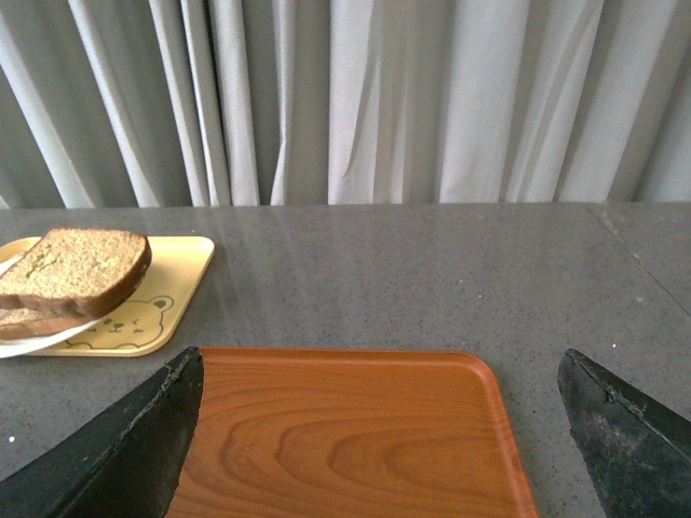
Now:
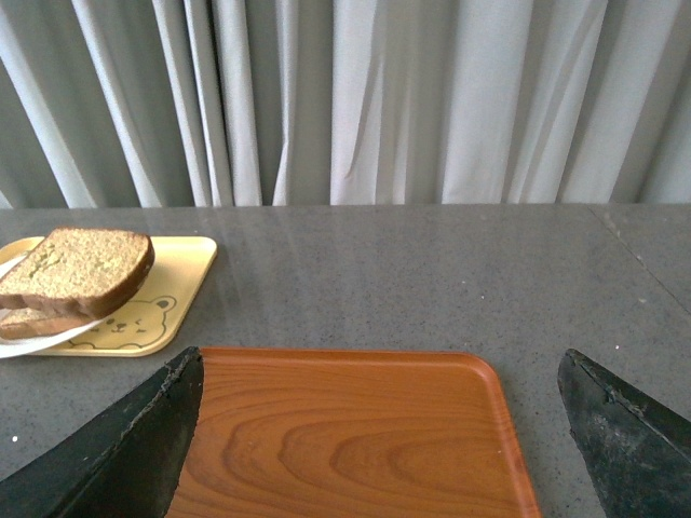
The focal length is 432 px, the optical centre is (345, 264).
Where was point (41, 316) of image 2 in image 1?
[38, 316]
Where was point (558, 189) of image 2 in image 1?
[556, 188]
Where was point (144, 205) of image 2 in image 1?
[141, 205]
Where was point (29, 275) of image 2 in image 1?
[26, 275]
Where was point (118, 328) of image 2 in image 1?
[115, 328]
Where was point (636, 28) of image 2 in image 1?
[632, 27]
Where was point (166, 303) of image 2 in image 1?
[164, 303]
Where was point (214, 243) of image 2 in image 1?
[211, 242]
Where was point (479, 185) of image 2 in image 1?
[477, 184]
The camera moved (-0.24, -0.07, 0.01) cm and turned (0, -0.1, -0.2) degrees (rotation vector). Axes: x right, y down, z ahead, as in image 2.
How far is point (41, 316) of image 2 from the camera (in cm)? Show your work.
Match in image 1: (38, 316)
Lens distortion: small
Corrected for the turn = (38, 316) rotated by (0, 0.1, 0.2) degrees = (39, 315)
Disparity in x = 39 − 41 = -2 px, too small to triangulate
Depth by eye ≈ 43.2 cm
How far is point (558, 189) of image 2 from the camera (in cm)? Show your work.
Match in image 1: (556, 188)
Lens distortion: small
Corrected for the turn = (556, 188) rotated by (0, 0.1, 0.2) degrees = (557, 189)
Disparity in x = 557 − 558 = -1 px, too small to triangulate
Depth by eye ≈ 69.1 cm
